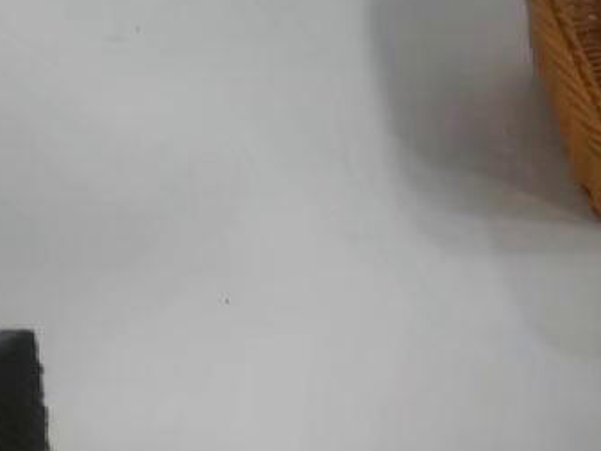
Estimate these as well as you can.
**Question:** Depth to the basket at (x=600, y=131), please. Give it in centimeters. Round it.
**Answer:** 38cm

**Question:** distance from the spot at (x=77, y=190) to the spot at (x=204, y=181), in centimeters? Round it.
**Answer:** 6cm

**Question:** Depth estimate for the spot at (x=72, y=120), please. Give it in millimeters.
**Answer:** 493mm

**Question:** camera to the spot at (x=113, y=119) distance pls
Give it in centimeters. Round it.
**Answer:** 50cm

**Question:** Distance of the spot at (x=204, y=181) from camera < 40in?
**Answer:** yes

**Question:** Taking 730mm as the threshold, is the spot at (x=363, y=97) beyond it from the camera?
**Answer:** no

